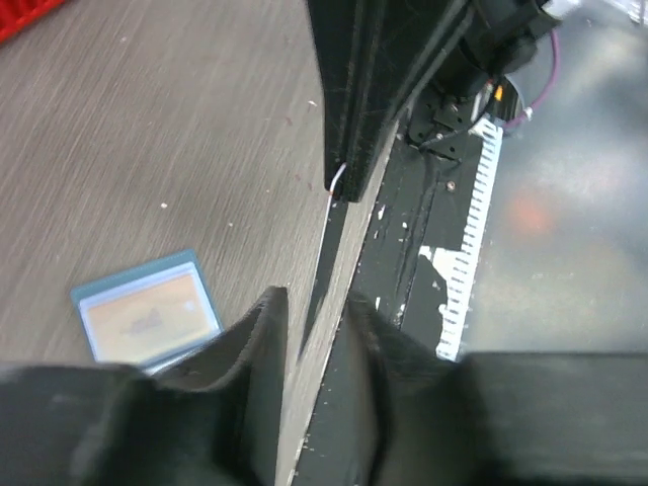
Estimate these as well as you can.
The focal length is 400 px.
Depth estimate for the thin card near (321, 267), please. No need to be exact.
39 cm
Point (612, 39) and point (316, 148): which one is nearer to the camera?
point (316, 148)
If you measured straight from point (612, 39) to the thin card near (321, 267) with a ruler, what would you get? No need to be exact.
55 cm
